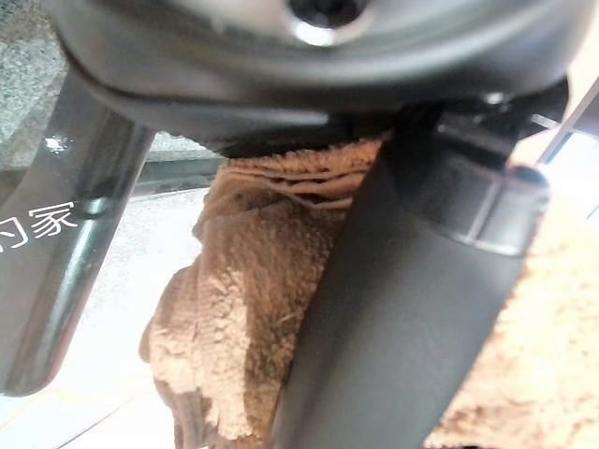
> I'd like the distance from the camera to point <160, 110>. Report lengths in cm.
6.2 centimetres.
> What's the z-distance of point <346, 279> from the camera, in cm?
6.4 centimetres.
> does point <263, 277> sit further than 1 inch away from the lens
Yes.
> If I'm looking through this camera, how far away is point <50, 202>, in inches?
7.6 inches.
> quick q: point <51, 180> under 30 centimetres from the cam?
Yes.
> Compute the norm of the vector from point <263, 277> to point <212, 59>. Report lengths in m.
0.048 metres.
